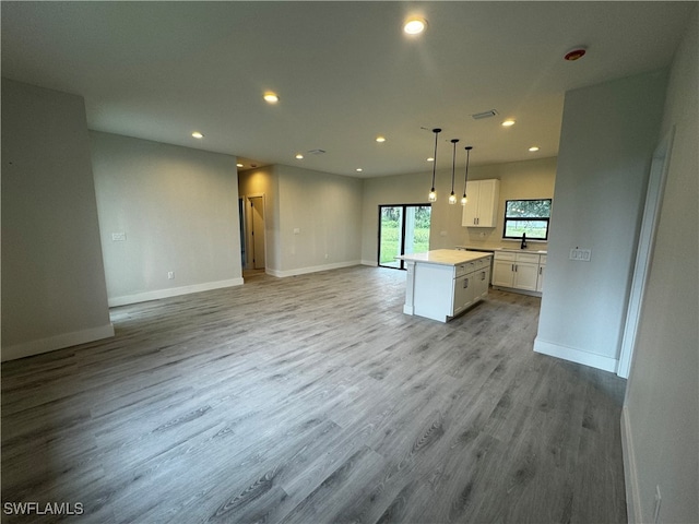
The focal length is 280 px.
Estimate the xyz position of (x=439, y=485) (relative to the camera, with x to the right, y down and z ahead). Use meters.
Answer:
(0.50, 1.24, 1.54)

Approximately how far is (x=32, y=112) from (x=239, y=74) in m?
2.22

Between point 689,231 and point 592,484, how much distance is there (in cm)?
142

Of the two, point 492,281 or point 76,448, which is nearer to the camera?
point 76,448

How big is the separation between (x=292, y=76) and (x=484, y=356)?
3.42 metres

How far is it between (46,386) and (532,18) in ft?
15.2

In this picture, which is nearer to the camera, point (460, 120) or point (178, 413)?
point (178, 413)

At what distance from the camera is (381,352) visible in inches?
122

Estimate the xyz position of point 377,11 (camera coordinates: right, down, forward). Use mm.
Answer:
(175, -1573, 1739)

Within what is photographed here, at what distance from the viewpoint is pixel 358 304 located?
4.86 m

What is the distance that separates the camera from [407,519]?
1358 mm

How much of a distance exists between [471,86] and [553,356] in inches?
116

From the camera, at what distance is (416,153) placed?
17.8 ft

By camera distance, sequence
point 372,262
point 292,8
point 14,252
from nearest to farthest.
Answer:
point 292,8 → point 14,252 → point 372,262

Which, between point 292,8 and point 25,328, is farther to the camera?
point 25,328

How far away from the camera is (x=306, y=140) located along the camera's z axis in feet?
15.0

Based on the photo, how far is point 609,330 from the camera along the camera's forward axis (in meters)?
2.73

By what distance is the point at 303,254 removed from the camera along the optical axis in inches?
295

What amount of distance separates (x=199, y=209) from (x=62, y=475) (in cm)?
469

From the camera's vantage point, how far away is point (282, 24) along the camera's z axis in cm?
188

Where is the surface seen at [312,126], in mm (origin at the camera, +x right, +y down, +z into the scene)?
(-514, -1909, 3891)

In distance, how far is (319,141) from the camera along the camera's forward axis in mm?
4648

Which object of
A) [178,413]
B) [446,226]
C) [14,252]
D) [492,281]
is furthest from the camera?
[446,226]
